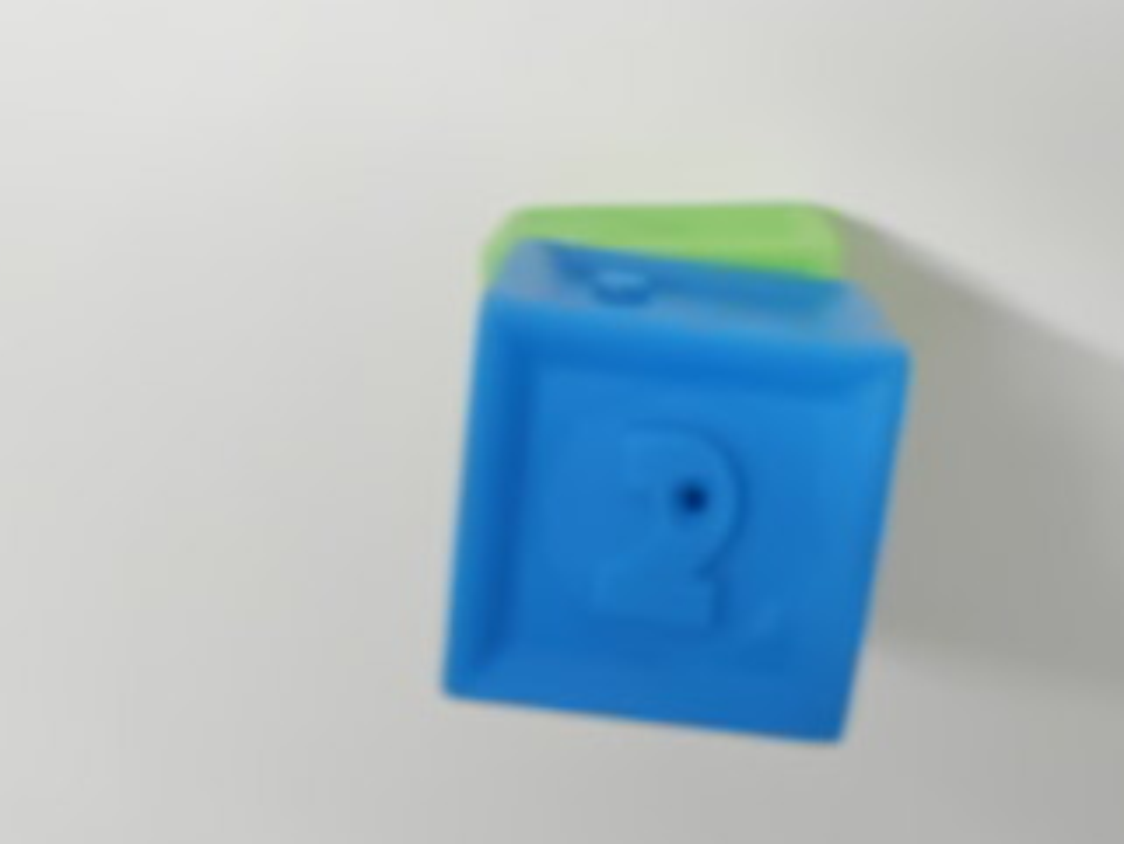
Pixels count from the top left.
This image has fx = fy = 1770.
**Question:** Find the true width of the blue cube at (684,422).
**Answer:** I'd say 5.2 cm.

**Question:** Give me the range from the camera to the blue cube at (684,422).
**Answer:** Estimated at 21.9 cm.

